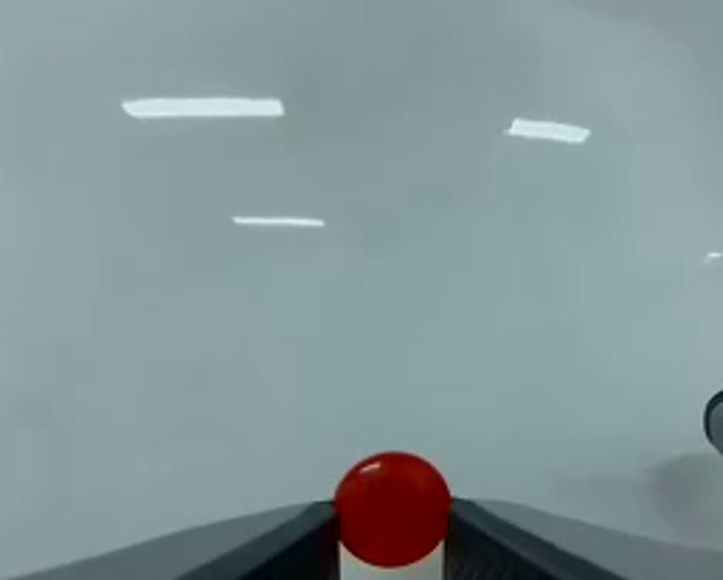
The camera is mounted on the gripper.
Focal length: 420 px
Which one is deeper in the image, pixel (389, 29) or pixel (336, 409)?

pixel (389, 29)

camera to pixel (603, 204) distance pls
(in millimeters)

221

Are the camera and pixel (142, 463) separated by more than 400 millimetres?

nope

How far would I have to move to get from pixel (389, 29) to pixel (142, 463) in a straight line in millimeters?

268

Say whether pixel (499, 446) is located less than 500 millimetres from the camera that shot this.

yep

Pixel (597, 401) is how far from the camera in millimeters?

205

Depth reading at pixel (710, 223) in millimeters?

226

